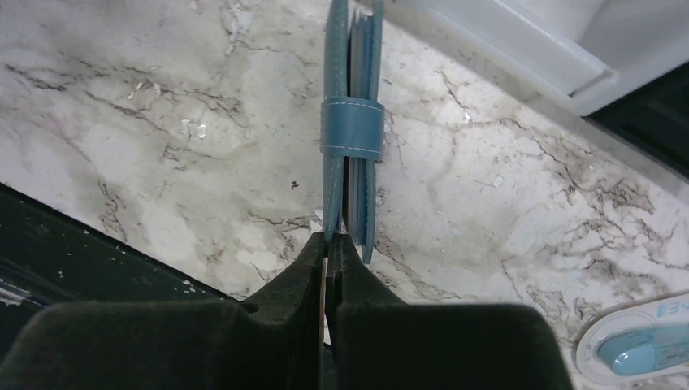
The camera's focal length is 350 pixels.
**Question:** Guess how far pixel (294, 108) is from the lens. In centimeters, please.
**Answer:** 20.7 cm

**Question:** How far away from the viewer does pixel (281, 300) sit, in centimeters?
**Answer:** 7.8 cm

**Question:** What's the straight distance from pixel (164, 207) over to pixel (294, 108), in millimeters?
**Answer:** 103 mm

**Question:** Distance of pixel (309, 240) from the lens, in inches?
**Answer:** 5.2 in

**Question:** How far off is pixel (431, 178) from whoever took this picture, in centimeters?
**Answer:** 22.5 cm

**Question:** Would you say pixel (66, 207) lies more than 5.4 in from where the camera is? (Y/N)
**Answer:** Y

